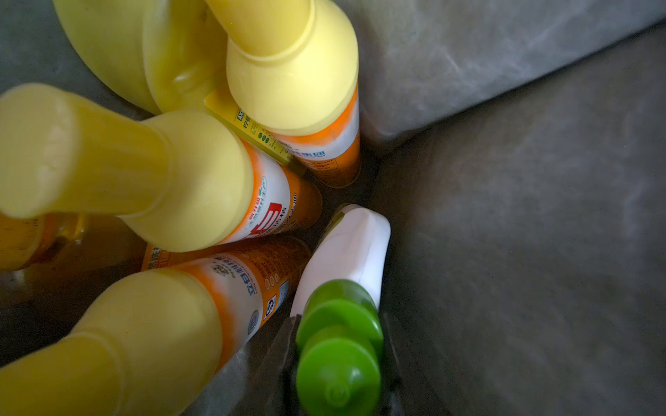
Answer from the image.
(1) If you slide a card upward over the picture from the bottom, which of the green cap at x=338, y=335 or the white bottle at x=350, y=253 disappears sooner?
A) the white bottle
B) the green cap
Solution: B
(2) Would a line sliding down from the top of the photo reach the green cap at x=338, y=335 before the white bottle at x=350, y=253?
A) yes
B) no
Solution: B
